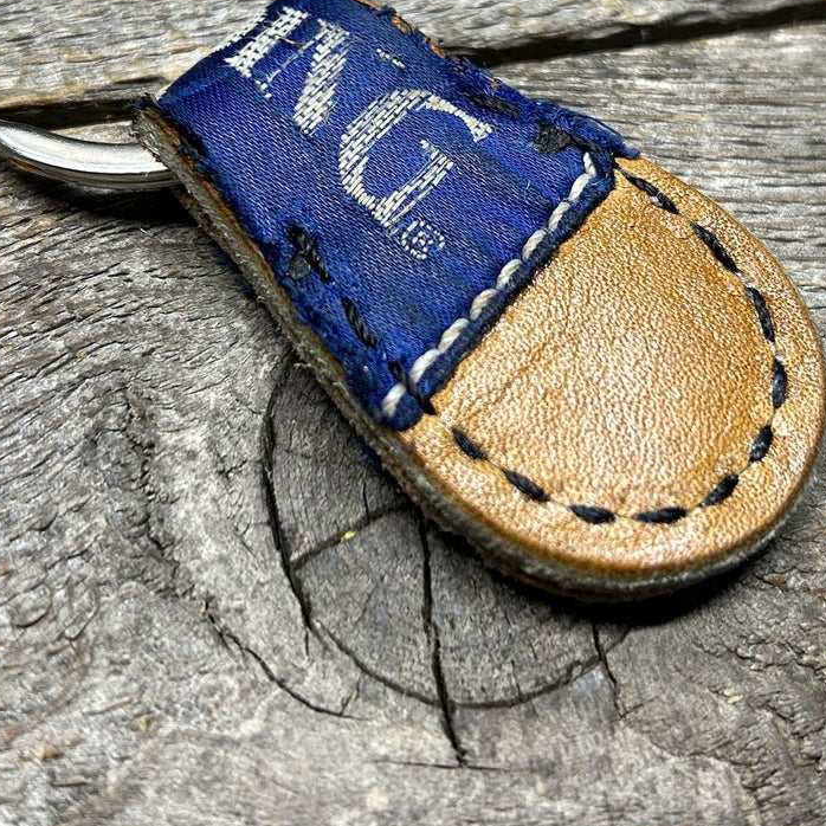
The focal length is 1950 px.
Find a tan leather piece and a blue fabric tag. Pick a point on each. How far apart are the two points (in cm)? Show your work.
Tan leather piece: pixel (593, 397), depth ~ 13.5 cm
Blue fabric tag: pixel (385, 181), depth ~ 14.1 cm
Difference across the image ~ 2.1 cm
Depth difference = 14.1 - 13.5 = 0.6 cm
Straight-line distance = sqrt(difference across the image**2 + depth difference**2) = sqrt(2.1**2 + 0.6**2) = 2.2 cm
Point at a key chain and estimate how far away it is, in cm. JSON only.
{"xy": [455, 256], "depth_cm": 13.9}
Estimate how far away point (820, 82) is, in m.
0.167
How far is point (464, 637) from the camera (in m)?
0.137
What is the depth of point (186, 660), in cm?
13.5
